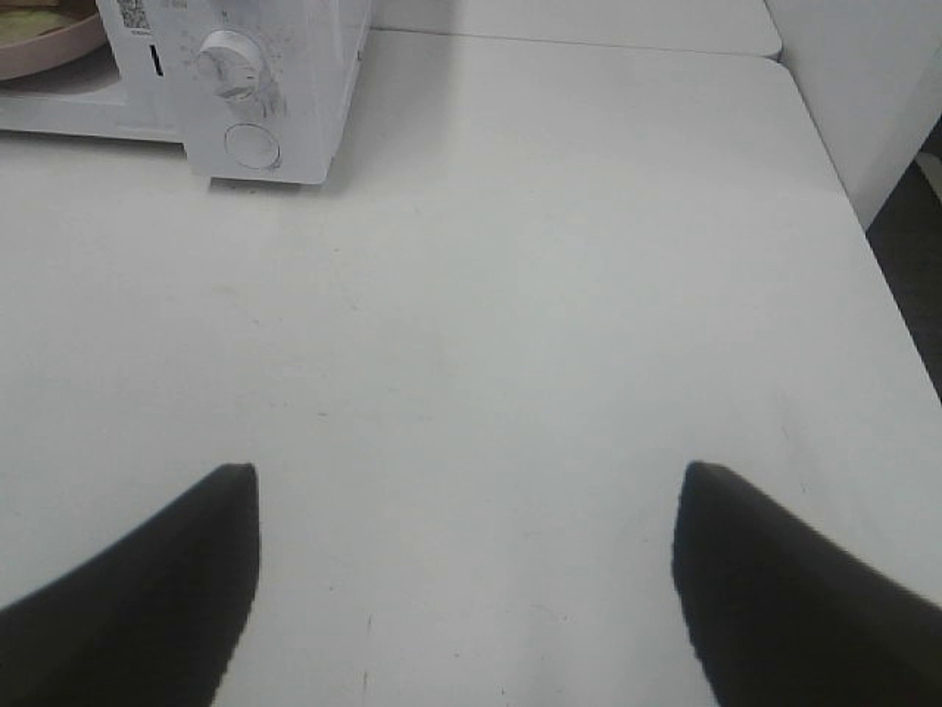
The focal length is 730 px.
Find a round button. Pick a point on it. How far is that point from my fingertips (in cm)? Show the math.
Where the fingertips would meet: at (471, 516), depth ≈ 12.0 cm
Round button: at (250, 143), depth ≈ 49.2 cm
Forward = object depth − fingertip depth = 49.2 − 12.0 = 37.2 cm
Right of the fingertips ≈ -14.6 cm
Down from the fingertips ≈ -15.2 cm
Straight-line distance = √(forward² + right² + down²) = √(37.2² + (-14.6)² + (-15.2)²) = 42.8 cm
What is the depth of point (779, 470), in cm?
41.1
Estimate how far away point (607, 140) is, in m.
0.598
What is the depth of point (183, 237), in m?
0.501
